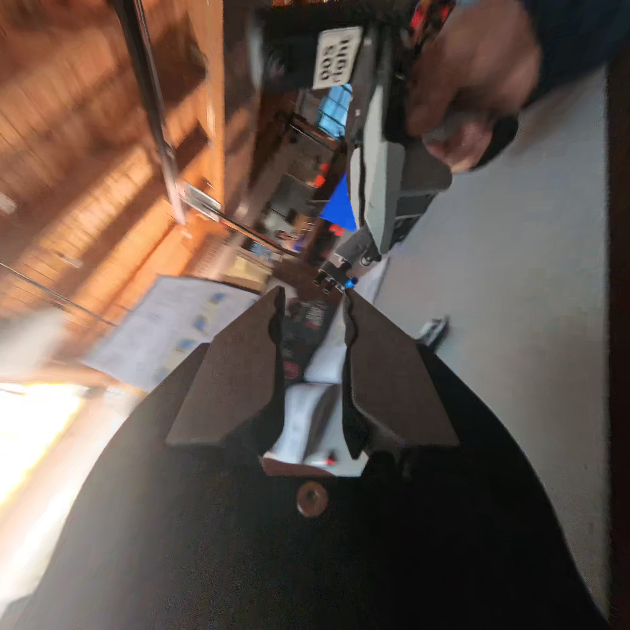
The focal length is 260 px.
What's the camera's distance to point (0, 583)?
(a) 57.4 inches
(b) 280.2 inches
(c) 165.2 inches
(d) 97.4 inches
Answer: c
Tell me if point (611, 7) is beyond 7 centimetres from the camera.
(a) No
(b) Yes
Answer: b
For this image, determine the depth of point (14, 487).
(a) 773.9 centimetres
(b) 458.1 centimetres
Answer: b
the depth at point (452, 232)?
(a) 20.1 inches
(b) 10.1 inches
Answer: b
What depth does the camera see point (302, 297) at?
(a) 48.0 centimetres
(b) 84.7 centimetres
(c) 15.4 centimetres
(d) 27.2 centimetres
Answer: a
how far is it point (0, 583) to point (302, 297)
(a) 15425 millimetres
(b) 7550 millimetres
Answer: b
